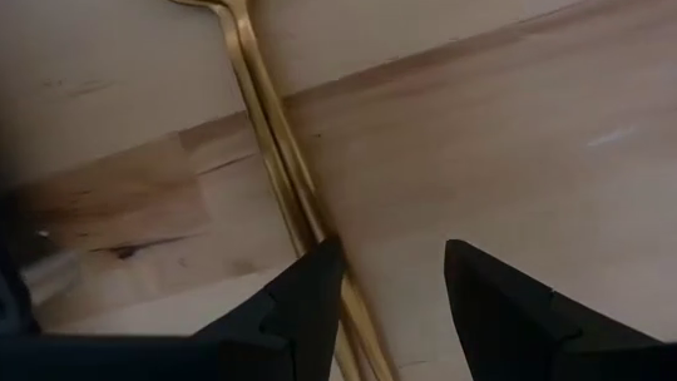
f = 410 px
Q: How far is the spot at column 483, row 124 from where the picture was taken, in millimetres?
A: 105 millimetres
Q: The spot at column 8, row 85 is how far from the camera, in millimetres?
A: 116 millimetres
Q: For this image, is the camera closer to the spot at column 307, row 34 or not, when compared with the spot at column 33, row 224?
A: yes
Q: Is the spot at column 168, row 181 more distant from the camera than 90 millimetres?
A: yes
